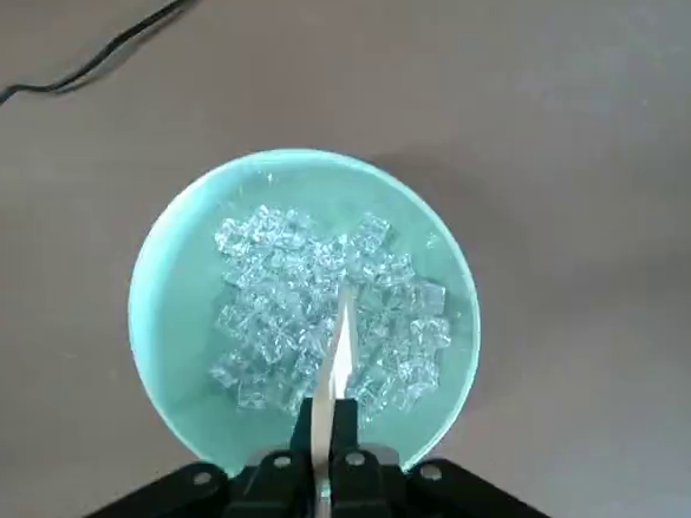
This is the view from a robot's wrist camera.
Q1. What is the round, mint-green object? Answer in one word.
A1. Bowl

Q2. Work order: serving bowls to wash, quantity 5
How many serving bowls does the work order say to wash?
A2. The work order says to wash 5 serving bowls.

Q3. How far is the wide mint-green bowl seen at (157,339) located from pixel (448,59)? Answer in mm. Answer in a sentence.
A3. The vector from the wide mint-green bowl seen at (157,339) to pixel (448,59) has a length of 264 mm.

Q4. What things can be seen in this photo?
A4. A mint-green bowl of clear chunks, a black cord, and a black gripper with a pale, thin object in its jaws.

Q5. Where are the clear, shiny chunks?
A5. In the mint-green bowl

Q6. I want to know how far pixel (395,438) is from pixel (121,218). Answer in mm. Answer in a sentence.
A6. Between pixel (395,438) and pixel (121,218), the distance is 265 mm.

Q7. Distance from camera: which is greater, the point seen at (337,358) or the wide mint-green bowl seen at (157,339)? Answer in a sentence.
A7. Out of the point seen at (337,358) and the wide mint-green bowl seen at (157,339), the one further from the camera is the wide mint-green bowl.

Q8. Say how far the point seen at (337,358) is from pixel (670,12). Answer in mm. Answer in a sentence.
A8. Measured point to point, the point seen at (337,358) and pixel (670,12) are 318 mm apart.

